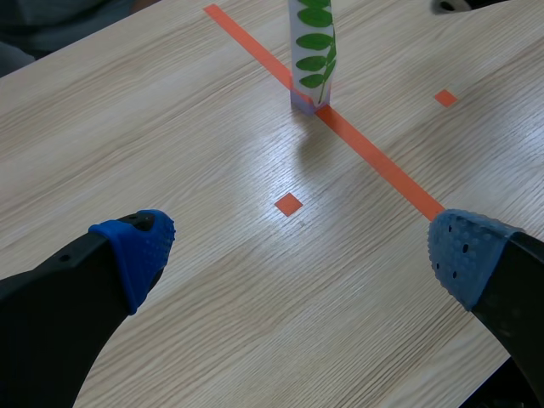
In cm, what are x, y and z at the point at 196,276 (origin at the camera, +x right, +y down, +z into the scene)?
(-7.0, 5.9, 29.9)

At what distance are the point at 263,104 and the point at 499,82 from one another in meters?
0.26

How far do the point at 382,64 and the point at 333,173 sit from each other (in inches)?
6.51

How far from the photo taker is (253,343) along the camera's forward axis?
0.889 feet

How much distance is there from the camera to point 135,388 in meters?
0.26

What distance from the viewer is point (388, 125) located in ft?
1.16

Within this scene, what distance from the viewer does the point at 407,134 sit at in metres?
0.35

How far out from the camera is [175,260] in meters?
0.31

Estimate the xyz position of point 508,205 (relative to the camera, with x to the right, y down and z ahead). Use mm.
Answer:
(215, -5, 305)

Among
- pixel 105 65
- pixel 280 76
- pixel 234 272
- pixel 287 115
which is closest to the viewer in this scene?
pixel 234 272

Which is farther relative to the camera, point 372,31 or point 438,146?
point 372,31

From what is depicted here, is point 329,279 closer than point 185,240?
Yes

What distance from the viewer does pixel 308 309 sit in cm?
27.9

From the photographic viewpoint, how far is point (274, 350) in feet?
0.88

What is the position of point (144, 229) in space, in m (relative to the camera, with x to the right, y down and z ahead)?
(-0.036, 0.005, 0.092)

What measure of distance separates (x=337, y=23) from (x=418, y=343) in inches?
15.33

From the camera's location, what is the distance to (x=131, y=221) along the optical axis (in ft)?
0.30

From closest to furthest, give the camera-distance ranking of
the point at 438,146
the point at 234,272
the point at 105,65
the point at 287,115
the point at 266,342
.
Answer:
the point at 266,342
the point at 234,272
the point at 438,146
the point at 287,115
the point at 105,65

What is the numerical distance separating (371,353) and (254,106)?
27.8 cm

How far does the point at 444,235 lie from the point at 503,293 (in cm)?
2.2

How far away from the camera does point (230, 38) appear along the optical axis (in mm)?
434

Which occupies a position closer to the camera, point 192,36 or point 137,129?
point 137,129

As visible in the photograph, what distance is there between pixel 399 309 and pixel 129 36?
0.48 metres
